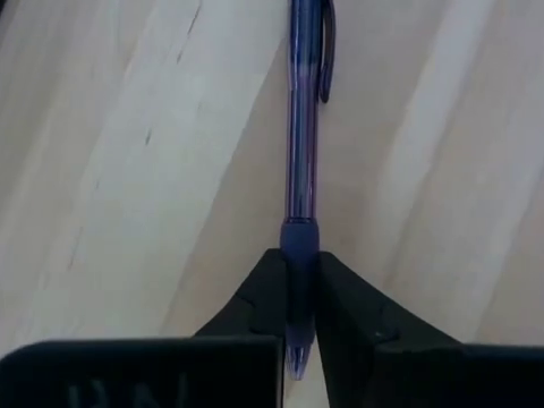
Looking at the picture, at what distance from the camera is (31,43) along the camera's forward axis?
12.7 centimetres

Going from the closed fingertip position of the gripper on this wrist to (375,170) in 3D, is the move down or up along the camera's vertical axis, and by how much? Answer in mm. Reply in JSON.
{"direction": "up", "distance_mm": 31}

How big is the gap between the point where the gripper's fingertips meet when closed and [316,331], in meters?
0.018

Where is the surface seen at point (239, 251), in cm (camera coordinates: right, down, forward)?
(-1.0, 1.5, 11.8)

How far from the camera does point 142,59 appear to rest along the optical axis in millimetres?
124

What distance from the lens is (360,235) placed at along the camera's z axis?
116mm

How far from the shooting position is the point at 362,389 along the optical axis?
6.2 cm

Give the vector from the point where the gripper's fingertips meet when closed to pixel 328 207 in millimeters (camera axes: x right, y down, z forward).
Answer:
(8, -19, 7)

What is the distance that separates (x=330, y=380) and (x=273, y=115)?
7.9 centimetres

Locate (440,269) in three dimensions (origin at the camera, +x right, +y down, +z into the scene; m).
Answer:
(0.052, 0.020, 0.113)

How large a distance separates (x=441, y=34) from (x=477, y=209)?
57 millimetres

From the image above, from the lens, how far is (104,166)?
123 millimetres

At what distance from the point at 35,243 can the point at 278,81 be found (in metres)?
0.098

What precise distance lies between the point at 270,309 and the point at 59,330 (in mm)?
90

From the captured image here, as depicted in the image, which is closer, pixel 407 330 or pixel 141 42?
pixel 407 330

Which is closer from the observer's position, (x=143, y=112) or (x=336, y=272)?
(x=336, y=272)

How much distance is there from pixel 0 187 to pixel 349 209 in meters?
0.119

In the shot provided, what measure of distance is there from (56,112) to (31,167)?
21mm

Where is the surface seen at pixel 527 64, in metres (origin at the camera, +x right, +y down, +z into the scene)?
(0.080, -0.044, 0.115)

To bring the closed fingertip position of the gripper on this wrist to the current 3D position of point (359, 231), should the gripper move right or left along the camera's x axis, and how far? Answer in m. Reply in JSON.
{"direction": "right", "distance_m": 0.018}

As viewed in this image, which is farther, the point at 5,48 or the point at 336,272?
the point at 5,48

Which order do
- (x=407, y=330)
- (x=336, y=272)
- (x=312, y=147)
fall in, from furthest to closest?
(x=312, y=147) > (x=336, y=272) > (x=407, y=330)

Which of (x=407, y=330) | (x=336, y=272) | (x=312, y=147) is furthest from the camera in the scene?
(x=312, y=147)

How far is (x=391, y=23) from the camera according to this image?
11.9cm

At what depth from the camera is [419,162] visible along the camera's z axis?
11.6cm

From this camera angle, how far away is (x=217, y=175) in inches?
4.72

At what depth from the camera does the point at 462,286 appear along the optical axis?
4.42 inches
